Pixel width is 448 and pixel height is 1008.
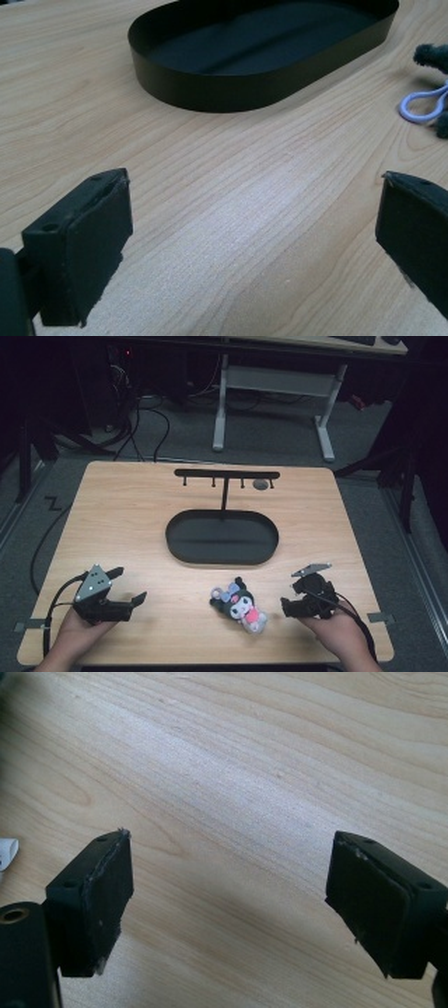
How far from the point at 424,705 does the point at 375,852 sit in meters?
0.14

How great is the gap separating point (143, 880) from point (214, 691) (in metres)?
0.10

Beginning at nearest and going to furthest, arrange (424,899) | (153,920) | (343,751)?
1. (424,899)
2. (153,920)
3. (343,751)

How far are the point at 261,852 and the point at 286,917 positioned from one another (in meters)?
0.03

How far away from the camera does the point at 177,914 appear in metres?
0.13

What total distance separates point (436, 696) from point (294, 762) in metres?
0.09

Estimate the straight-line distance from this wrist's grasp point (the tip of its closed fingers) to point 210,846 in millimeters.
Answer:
28

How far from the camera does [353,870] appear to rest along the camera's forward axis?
3.40 inches

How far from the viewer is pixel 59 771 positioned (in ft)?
0.44

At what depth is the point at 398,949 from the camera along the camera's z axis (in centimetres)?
7.1

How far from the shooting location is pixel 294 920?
0.14 m

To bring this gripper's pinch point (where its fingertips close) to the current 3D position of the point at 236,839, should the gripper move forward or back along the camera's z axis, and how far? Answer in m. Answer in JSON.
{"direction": "forward", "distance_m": 0.029}

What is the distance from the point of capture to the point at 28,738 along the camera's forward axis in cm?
13.4

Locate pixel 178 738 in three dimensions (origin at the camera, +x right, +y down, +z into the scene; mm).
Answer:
(-22, -49, 145)

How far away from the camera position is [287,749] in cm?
15.3

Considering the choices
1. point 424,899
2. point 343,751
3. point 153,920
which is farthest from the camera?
point 343,751

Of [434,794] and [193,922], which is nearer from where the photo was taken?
[193,922]

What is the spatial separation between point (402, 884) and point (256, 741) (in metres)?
0.10

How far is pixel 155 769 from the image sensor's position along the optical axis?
14.1 cm

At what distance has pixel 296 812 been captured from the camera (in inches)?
5.84

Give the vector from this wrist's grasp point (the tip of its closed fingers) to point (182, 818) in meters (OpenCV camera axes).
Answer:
(-0.021, -0.016, 0.026)

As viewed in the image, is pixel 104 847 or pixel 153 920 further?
pixel 153 920

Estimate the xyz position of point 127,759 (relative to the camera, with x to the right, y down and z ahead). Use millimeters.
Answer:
(-45, -38, 139)

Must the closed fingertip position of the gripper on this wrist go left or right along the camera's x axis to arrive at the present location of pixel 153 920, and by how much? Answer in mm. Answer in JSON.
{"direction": "left", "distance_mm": 32}

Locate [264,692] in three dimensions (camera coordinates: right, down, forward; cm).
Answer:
(2.0, -7.6, 15.7)

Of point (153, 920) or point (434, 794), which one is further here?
point (434, 794)
